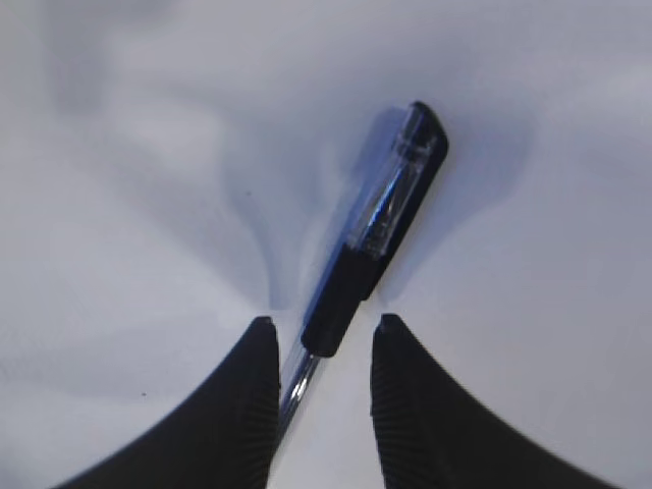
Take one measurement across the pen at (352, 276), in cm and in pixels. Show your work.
Real size ≈ 1.3 cm
Edge pixels: (331, 265), (374, 287)
Size in the image = √((374 − 331)² + (287 − 265)²) = 48 px
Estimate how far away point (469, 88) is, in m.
0.12
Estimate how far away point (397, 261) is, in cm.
13.1
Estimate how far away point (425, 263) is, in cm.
13.2
